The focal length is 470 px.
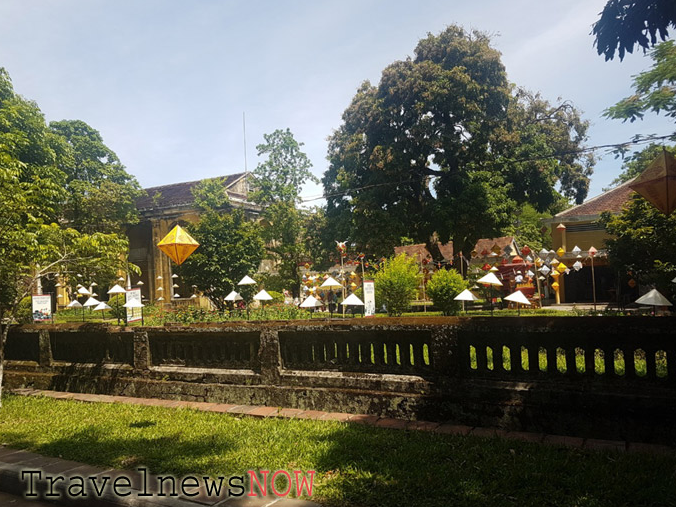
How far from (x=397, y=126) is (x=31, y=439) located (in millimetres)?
22765

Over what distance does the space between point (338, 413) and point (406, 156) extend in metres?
20.2

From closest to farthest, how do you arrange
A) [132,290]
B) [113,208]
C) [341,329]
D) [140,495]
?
[140,495], [341,329], [132,290], [113,208]

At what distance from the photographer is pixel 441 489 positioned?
345 cm

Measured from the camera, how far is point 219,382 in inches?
258

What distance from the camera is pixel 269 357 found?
6234 millimetres

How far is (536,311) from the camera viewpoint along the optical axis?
19.1 metres

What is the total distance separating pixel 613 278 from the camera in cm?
2600

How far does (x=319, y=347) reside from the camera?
6001 millimetres

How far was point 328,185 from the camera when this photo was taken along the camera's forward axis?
3114 cm

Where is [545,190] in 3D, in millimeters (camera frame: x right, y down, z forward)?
(11092, -3372, 25406)

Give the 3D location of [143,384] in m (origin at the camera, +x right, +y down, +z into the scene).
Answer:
(-2.94, 1.98, 7.15)

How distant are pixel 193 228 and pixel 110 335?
18655mm

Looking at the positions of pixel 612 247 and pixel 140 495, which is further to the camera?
pixel 612 247

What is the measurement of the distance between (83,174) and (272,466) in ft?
111

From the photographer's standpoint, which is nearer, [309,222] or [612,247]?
[612,247]

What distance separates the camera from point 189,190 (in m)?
38.2

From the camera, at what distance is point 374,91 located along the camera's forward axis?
27625mm

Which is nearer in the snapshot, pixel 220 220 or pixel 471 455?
pixel 471 455

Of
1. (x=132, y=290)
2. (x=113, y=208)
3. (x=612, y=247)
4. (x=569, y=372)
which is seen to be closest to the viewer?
(x=569, y=372)

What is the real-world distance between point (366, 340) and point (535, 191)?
75.1 ft

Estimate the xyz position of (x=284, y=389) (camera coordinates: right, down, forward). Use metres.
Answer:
(-0.68, 1.73, 6.04)

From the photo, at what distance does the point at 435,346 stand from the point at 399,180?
19.8m
